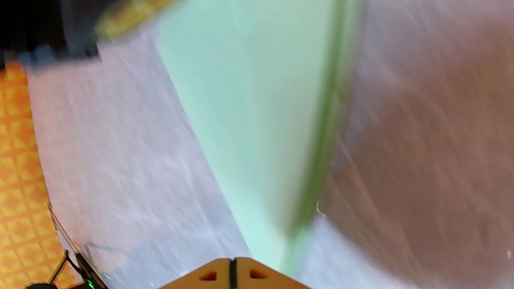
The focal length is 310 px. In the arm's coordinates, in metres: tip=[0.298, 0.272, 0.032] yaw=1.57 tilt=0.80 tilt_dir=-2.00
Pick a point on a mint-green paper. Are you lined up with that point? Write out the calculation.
Mint-green paper: at (255, 50)
Going straight down, the gripper lands at: (286, 224)
Gap right in the image ≈ -0.014 m
Gap up in the image ≈ 0.065 m
Image right, in the arm's axes = (cos(yaw), sin(yaw)) = (cos(1.57), sin(1.57)) = (0.001, 1.000)
Image up, in the arm's axes = (-sin(yaw), cos(yaw)) = (-1.000, 0.001)
Move = gap right × image right + gap up × image up = -0.014 × (0.001, 1.000) + 0.065 × (-1.000, 0.001) = (-0.065, -0.014) m
Target = tip + move = (0.298, 0.272) + (-0.065, -0.014) = (0.233, 0.258) m
Length of the move = √((-0.065)² + (-0.014)²) = 0.066 m
Lined up (within 0.02 m)? 0.066 ≥ 0.02, so no
